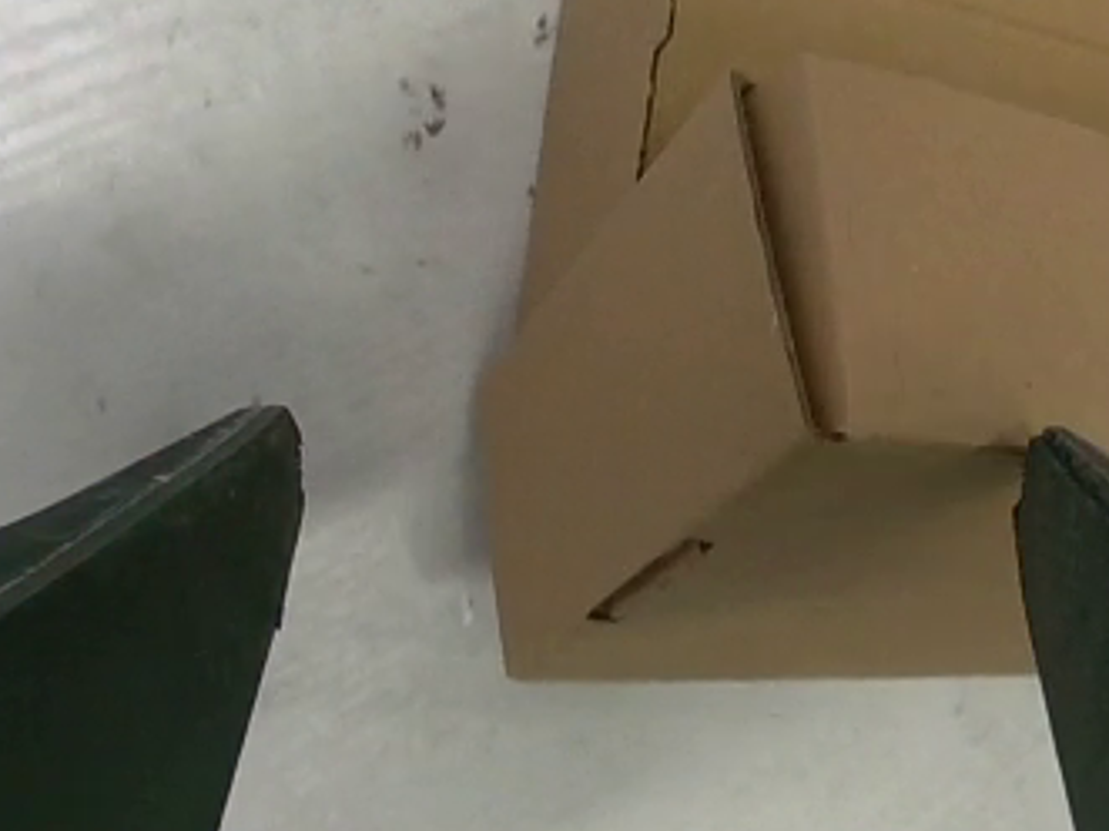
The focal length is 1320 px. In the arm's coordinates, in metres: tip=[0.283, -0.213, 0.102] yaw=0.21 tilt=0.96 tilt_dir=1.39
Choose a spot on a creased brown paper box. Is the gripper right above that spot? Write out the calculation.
Creased brown paper box: at (916, 185)
Spot straight below the gripper: (427, 383)
Error right in the image ~ 0.031 m
Error up in the image ~ 0.030 m
Image right, in the arm's axes = (cos(yaw), sin(yaw)) = (cos(0.21), sin(0.21)) = (0.978, 0.208)
Image up, in the arm's axes = (-sin(yaw), cos(yaw)) = (-0.208, 0.978)
Move = error right * image right + error up * image up = 0.031 * (0.978, 0.208) + 0.030 * (-0.208, 0.978) = (0.024, 0.036) m
New position = tip + move = (0.283, -0.213) + (0.024, 0.036) = (0.307, -0.177) m
Distance to move = sqrt(0.024**2 + 0.036**2) = 0.043 m
Lined up (within 0.02 m)? 0.043 >= 0.02, so no
